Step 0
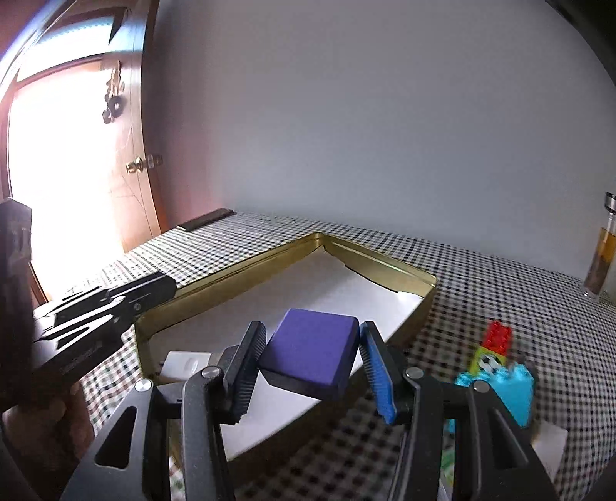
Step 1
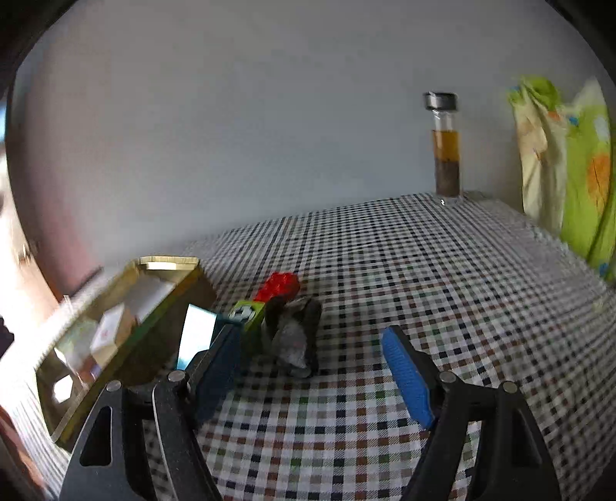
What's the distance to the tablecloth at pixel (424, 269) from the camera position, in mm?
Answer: 247
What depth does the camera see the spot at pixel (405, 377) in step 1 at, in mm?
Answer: 80
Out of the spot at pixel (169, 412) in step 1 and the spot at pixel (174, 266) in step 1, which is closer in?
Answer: spot at pixel (169, 412) in step 1
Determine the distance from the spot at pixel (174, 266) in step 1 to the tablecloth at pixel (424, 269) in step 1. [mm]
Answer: 325
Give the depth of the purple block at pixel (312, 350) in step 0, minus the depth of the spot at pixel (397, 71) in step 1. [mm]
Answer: -222
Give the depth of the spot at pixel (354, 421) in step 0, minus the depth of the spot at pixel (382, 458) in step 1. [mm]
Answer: 53
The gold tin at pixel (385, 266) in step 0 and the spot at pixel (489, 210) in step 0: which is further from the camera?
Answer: spot at pixel (489, 210) in step 0
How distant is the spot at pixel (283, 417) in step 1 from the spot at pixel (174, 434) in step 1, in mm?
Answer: 119
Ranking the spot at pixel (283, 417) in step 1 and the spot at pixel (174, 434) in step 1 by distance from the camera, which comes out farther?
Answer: spot at pixel (283, 417) in step 1
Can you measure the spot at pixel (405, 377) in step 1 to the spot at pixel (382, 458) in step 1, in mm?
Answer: 77
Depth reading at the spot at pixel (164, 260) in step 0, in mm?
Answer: 412
